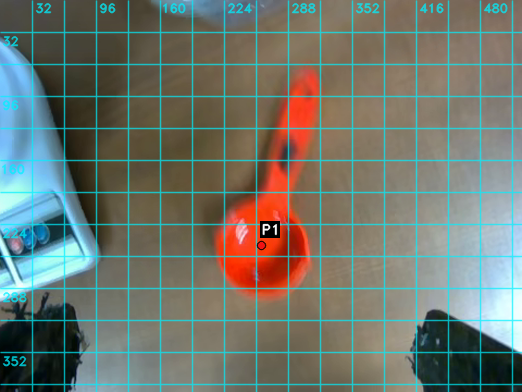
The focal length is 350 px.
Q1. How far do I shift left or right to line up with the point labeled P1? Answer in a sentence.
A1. The arm's lateral step to align the jaws with the point labeled P1 is 0.2 inches to the right.

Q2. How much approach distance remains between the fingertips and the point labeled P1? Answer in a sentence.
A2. The fingertips would come level with the point labeled P1 after a forward move of 5.6 inches.

